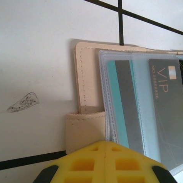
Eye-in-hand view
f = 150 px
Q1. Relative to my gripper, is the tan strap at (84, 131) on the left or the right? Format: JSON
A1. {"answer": "left"}

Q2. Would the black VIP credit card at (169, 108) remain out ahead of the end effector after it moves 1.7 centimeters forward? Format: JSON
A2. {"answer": true}

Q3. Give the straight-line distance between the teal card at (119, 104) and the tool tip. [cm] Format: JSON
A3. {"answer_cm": 2.9}

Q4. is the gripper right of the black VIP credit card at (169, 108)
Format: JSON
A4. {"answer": false}

